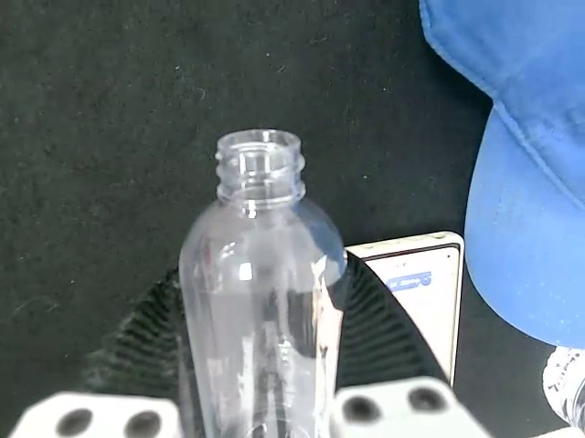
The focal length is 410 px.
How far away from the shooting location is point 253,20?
15.1cm

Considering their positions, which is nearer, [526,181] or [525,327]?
[526,181]

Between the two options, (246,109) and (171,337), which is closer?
(171,337)

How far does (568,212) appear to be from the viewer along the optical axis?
169 mm

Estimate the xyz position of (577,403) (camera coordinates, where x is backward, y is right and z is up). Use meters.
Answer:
(-0.217, 0.153, -0.100)

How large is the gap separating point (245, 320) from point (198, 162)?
73mm

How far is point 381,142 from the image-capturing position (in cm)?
17.5

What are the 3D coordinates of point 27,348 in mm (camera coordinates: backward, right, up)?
(-163, -102, -52)

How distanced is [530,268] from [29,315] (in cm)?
21.3

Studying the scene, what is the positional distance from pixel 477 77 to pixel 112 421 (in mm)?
152

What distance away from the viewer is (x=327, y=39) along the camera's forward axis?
6.27 inches

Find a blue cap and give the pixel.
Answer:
(520, 164)

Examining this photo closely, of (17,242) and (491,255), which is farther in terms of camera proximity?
(491,255)

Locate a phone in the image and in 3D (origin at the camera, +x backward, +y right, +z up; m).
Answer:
(420, 283), at (-0.194, 0.063, -0.032)

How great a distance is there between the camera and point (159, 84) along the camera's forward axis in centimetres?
14.9

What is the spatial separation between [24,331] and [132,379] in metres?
0.106

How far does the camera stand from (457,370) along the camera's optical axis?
22.0 centimetres

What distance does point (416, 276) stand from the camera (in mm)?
193

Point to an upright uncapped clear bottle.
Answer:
(260,274)

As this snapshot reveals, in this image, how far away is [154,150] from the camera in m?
0.155
